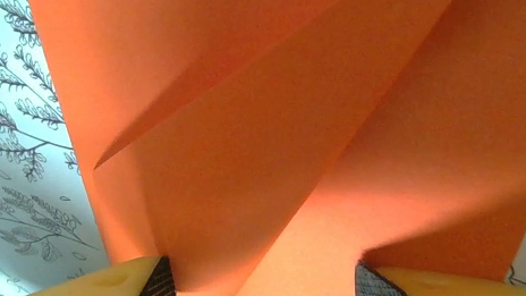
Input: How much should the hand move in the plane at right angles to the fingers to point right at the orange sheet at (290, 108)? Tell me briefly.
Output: Shift 0.1 inches right and 1.5 inches up.
